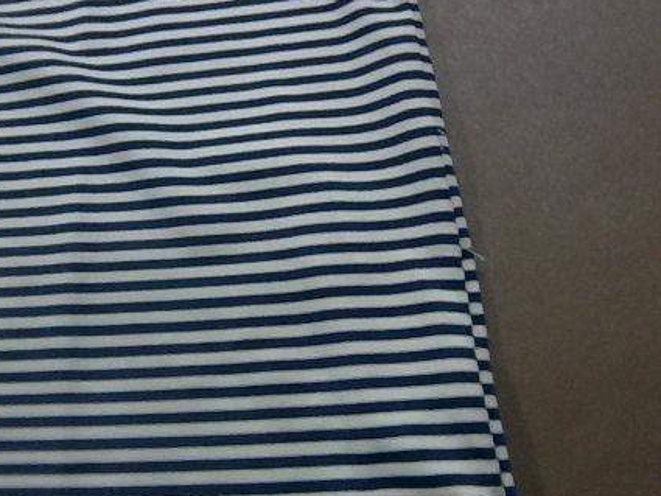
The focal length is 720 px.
At what distance from the camera does pixel (517, 433) appear? [m]
Answer:
about 0.190 m
If you measured straight from pixel (408, 160) to pixel (472, 206) with a ruler, what would you get? [m]
Answer:
about 0.023 m
Estimate how far from the lens pixel (408, 160) is. [m]
Answer:
about 0.208 m
Any idea how far pixel (649, 28) is from pixel (657, 215)? [m]
Answer:
about 0.060 m
